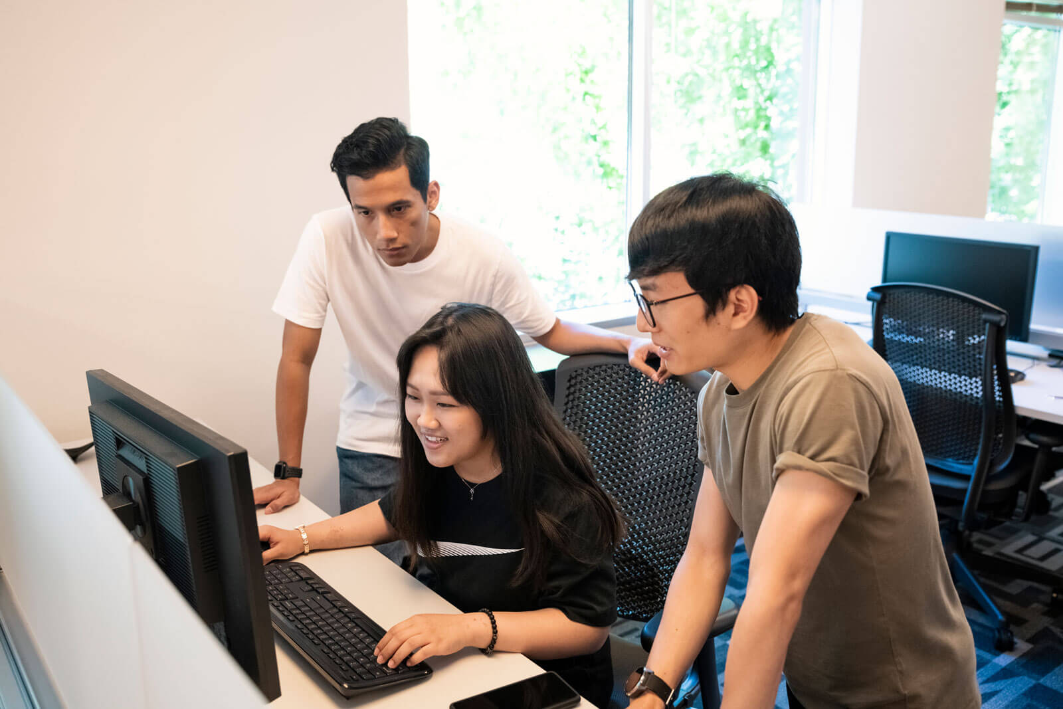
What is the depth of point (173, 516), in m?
0.895
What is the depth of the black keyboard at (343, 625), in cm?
128.6
